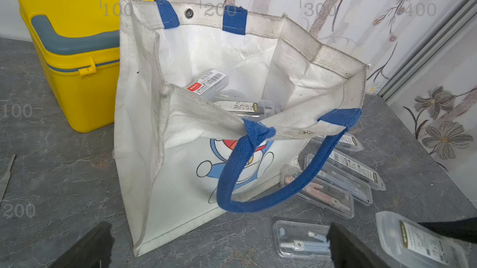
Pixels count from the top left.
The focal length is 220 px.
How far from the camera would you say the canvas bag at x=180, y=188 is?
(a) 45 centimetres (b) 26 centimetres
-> b
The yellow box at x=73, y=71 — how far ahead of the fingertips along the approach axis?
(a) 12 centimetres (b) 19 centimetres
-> b
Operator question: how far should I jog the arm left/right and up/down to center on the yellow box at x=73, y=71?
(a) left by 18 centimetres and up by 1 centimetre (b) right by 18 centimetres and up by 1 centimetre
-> a
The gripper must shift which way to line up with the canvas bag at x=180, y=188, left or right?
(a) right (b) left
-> b
